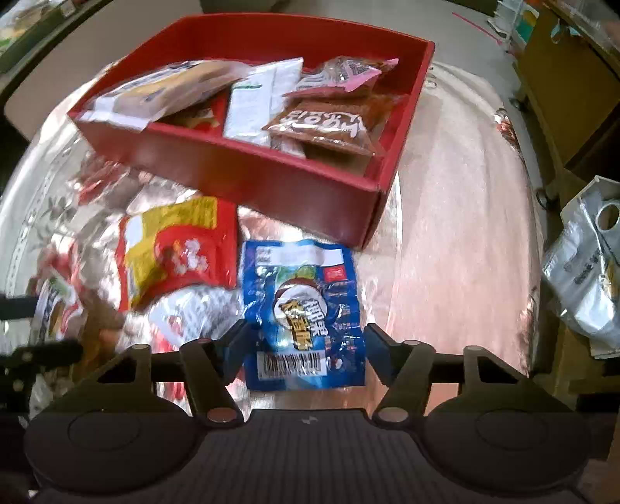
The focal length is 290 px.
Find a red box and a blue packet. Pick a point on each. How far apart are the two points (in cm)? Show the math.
Red box: pixel (326, 200), depth ≈ 14.4 cm
Blue packet: pixel (300, 289), depth ≈ 16.0 cm
Offset across the image ≈ 4.9 cm
Depth offset = 16.0 − 14.4 = 1.6 cm
Distance = √(offset across the image² + depth offset²) = √(4.9² + 1.6²) = 5.2 cm
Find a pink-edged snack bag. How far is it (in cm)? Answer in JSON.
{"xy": [343, 76], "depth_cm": 17.8}
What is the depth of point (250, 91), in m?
0.210
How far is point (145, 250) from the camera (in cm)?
16.5
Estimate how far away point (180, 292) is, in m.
0.169
